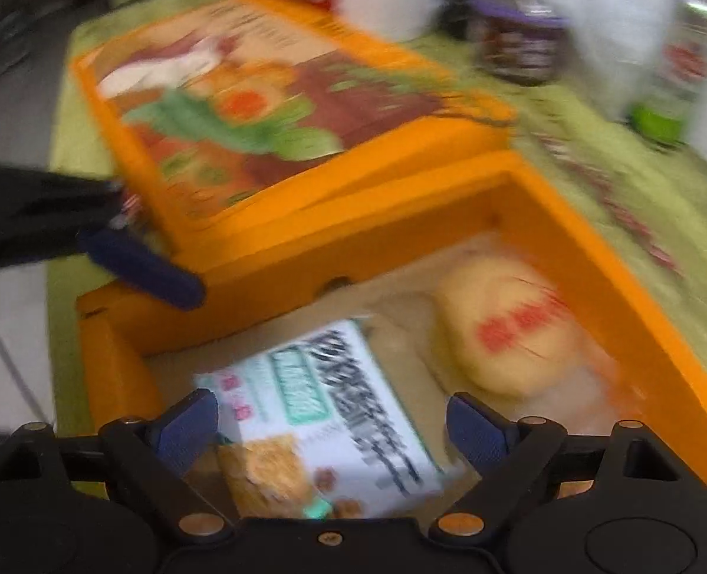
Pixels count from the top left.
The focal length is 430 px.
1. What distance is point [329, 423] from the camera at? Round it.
around 17 cm
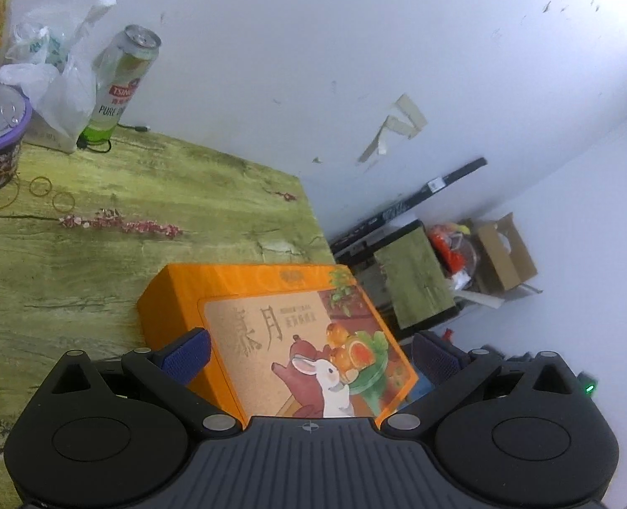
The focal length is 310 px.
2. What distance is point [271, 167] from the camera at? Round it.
around 66 cm
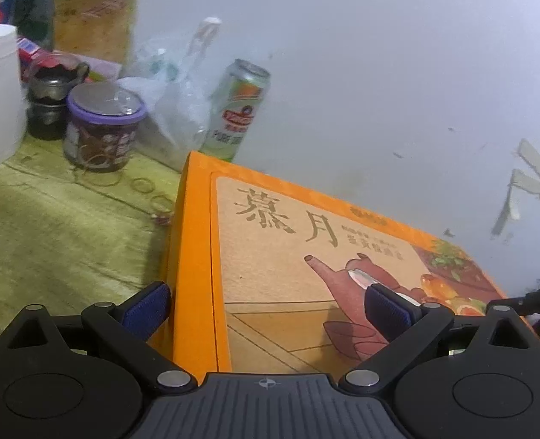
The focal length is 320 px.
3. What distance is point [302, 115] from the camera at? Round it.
around 46 cm
